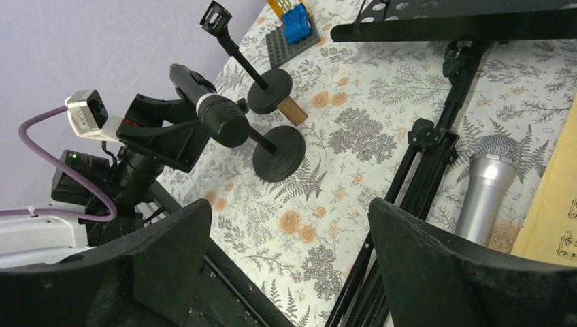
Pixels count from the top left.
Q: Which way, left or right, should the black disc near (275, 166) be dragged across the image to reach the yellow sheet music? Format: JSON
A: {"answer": "right"}
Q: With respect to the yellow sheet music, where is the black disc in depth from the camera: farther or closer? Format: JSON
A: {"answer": "farther"}
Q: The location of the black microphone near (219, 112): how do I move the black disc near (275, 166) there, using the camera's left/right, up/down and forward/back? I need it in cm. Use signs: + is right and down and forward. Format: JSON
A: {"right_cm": -4.7, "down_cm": -5.7, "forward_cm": -22.5}
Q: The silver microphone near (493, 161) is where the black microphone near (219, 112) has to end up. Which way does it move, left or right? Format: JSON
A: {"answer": "right"}
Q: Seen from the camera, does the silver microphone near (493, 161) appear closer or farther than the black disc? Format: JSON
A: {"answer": "closer"}
